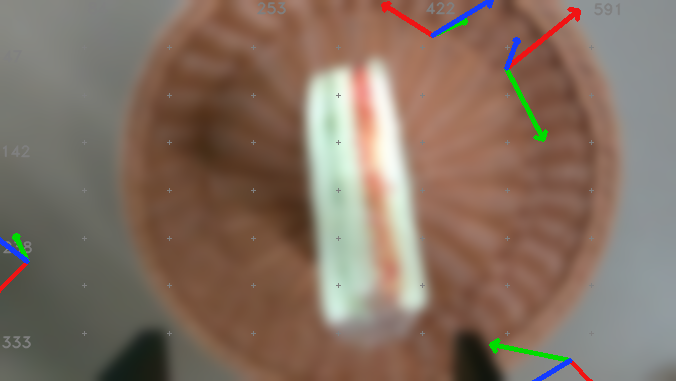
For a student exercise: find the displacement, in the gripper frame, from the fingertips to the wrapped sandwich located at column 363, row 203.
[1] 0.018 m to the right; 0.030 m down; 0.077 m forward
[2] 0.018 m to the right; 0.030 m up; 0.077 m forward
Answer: 2
